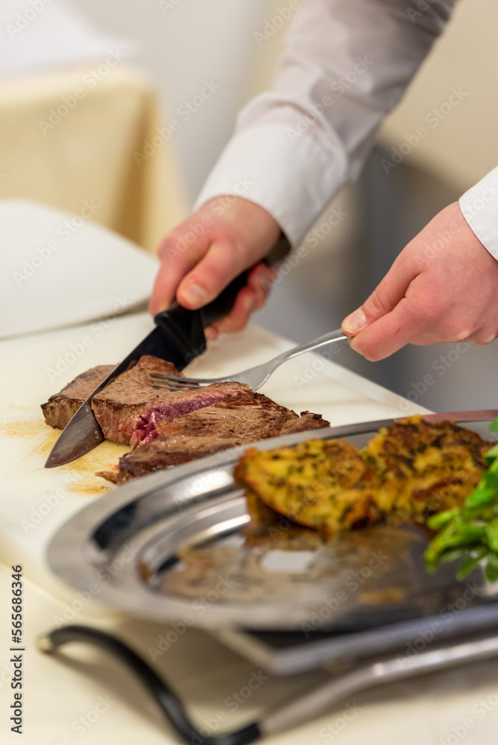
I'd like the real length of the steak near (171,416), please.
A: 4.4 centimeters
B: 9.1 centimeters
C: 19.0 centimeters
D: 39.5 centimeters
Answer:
C
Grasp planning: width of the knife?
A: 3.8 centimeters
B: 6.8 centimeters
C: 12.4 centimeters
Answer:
A
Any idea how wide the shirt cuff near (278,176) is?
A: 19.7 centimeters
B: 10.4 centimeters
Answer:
B
